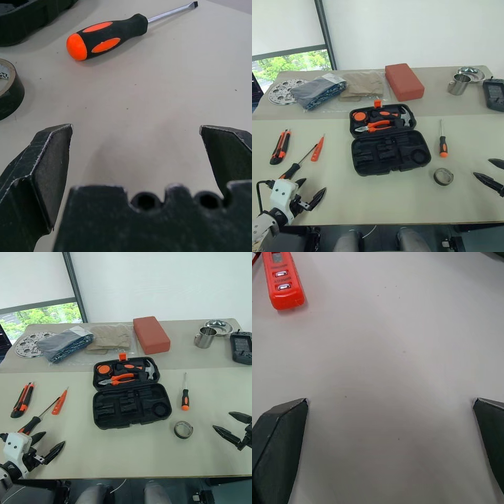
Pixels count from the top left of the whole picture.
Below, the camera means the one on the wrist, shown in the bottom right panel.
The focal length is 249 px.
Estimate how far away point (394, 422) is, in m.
0.10
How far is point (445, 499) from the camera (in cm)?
8.4
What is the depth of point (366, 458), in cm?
9.2
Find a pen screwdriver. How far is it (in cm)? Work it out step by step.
Position in the image: (282, 277)
Endpoints: (266, 279), (296, 270)
Span in the image = √((296 − 266)² + (279 − 270)²) = 31 px
Physical span ≈ 1.8 cm
Depth = focal length × physical span / span in the image = 249 × 1.8 / 31 = 14.5 cm
